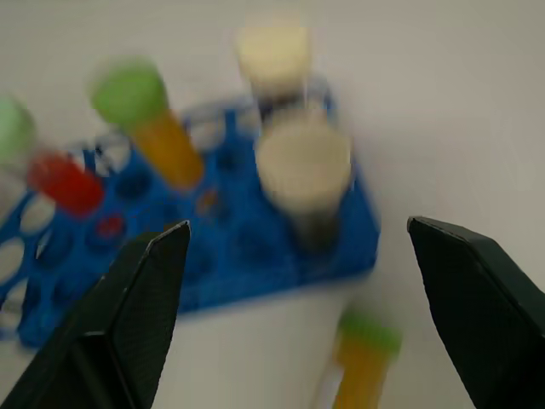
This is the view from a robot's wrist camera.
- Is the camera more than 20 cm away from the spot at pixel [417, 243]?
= No.
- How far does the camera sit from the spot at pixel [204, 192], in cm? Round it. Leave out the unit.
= 22
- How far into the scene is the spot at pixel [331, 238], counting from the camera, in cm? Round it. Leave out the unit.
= 18
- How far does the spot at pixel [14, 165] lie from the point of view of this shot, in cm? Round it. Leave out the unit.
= 17
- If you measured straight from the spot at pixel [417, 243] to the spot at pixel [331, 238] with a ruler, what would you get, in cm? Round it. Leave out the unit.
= 8
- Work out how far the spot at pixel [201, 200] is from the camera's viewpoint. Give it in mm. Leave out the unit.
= 215
